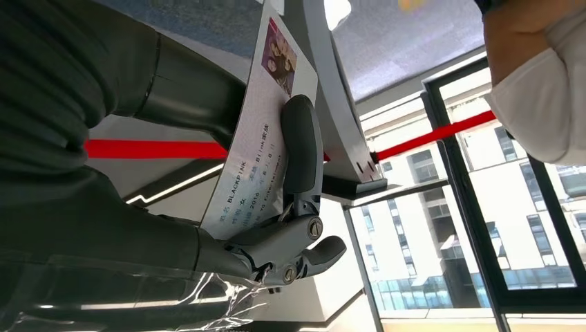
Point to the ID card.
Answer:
[259,131]

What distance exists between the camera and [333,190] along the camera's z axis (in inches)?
40.95

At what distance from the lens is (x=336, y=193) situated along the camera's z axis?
1012 mm
